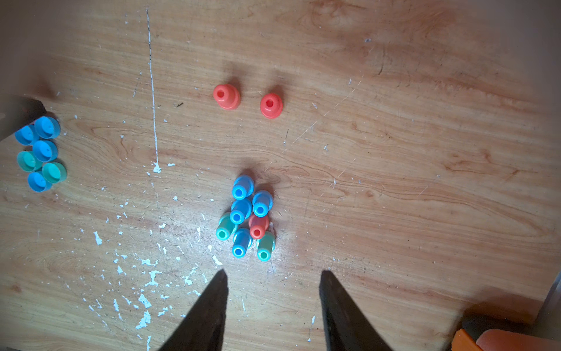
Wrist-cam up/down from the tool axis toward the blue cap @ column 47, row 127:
Up.
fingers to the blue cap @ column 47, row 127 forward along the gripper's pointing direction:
19 centimeters.
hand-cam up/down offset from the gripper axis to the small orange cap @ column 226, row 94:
Up by 6 centimeters.
